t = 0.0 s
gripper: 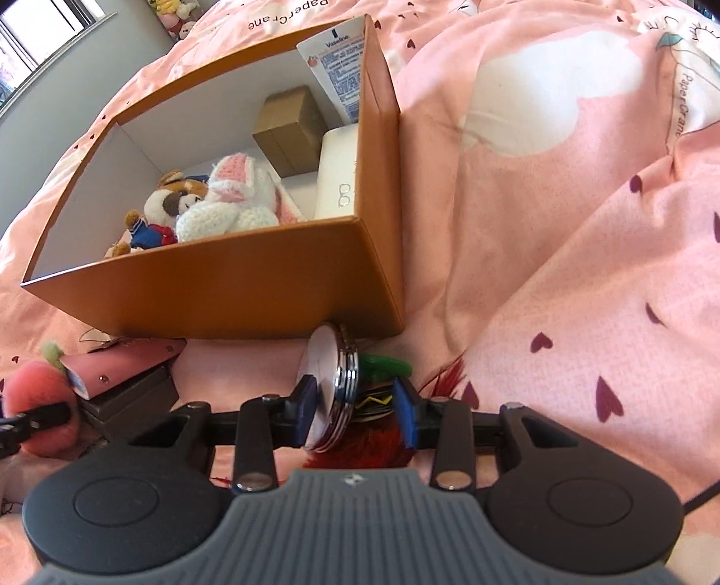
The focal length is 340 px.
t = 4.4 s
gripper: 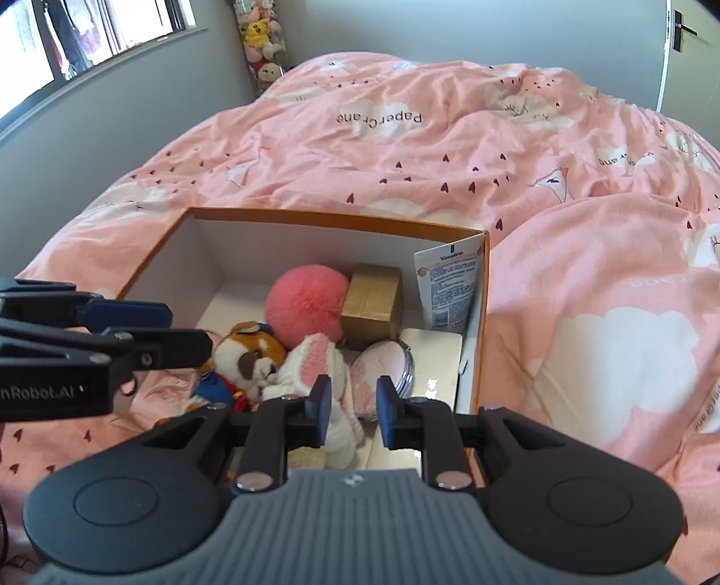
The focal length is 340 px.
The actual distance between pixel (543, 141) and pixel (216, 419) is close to 69.3 centimetres.
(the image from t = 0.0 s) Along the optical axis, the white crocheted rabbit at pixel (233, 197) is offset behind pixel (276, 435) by 10.2 centimetres.
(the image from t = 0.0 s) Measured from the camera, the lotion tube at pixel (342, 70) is 22.5 centimetres away.
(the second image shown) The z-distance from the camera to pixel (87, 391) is 7.7 centimetres.
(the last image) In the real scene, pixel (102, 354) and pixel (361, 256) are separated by 24.3 centimetres, point to point.
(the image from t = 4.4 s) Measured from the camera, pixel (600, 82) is 127.7 centimetres away.
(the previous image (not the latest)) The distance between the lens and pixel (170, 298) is 17.5 centimetres.
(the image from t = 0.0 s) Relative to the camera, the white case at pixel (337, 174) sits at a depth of 23.9 centimetres.
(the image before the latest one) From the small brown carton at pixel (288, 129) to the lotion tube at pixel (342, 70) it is 6.5 centimetres.
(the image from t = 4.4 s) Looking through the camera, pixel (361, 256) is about 30.8 centimetres away.
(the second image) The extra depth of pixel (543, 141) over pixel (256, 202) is 8.0 centimetres.
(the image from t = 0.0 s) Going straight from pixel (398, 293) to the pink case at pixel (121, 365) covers 21.5 centimetres.
